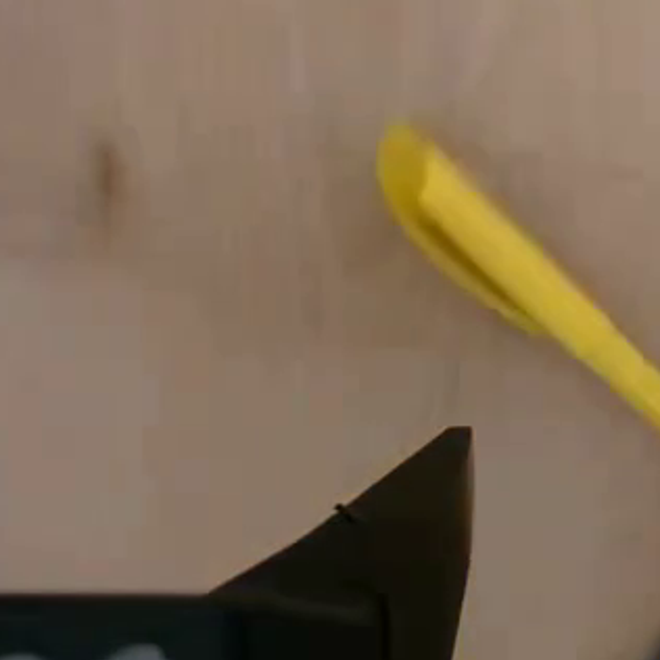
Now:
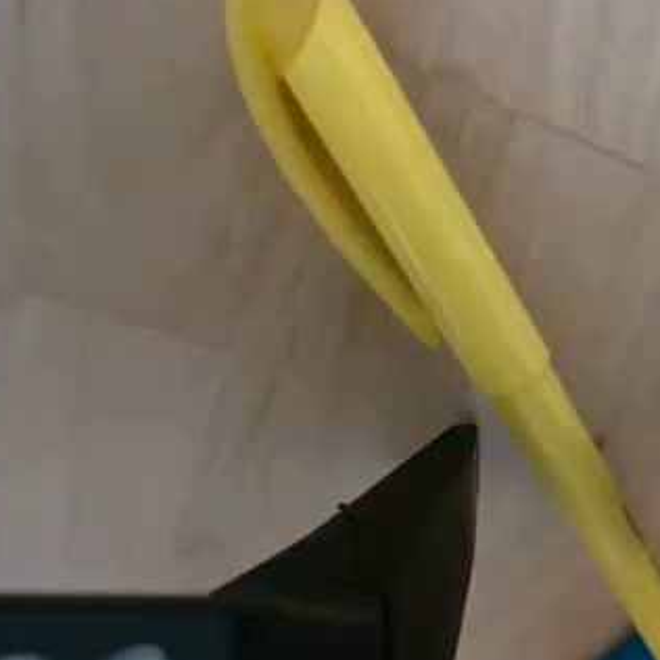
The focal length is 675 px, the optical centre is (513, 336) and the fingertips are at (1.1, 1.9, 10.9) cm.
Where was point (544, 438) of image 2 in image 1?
[617, 388]
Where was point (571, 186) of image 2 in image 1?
[608, 197]
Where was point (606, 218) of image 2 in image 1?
[638, 212]
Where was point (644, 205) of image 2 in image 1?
[658, 193]
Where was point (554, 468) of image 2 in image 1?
[634, 410]
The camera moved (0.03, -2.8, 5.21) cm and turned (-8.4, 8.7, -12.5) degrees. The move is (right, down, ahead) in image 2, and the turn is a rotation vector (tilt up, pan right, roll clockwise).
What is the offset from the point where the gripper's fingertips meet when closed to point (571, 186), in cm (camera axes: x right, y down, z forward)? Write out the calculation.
Same point in image 1: (608, 197)
Lens distortion: small
With the camera's turn undone = (608, 197) rotated by (8.4, -8.7, 12.5) degrees = (547, 107)
Disparity in y = 107 - 186 = -79 px
Pixels from centre = 107 - 336 = -229 px
Depth = (focal length · move down - pixels from centre · move ahead) / disparity = (675 · (-2.8) - (-229) · 5.21) / (-79) = (-1890 - (-1193.09)) / (-79) = -696.91 / (-79) = 8.8 cm
Right of the camera = (x - centre x) · depth / focal length = (571 - 513) · 8.8 / 675 = 0.8 cm
Down from the camera = (y - centre y) · depth / focal length = (186 - 336) · 8.8 / 675 = -2.0 cm
Offset = (right, down, depth) - fingertips = (0.8, -2.0, 8.8) - (1.1, 1.9, 10.9) = (-0.3, -3.9, -2.1) cm
Between the fingers? no
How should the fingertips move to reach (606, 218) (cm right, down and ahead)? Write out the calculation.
Same point in image 1: (638, 212)
Lens distortion: small
With the camera's turn undone = (638, 212) rotated by (8.4, -8.7, 12.5) degrees = (572, 130)
Disparity in y = 130 - 218 = -88 px
Pixels from centre = 130 - 336 = -206 px
Depth = (focal length · move down - pixels from centre · move ahead) / disparity = (675 · (-2.8) - (-206) · 5.21) / (-88) = (-1890 - (-1073.26)) / (-88) = -816.74 / (-88) = 9.3 cm
Right of the camera = (x - centre x) · depth / focal length = (606 - 513) · 9.3 / 675 = 1.3 cm
Down from the camera = (y - centre y) · depth / focal length = (218 - 336) · 9.3 / 675 = -1.6 cm
Offset = (right, down, depth) - fingertips = (1.3, -1.6, 9.3) - (1.1, 1.9, 10.9) = (0.2, -3.5, -1.6) cm
Between the fingers? no
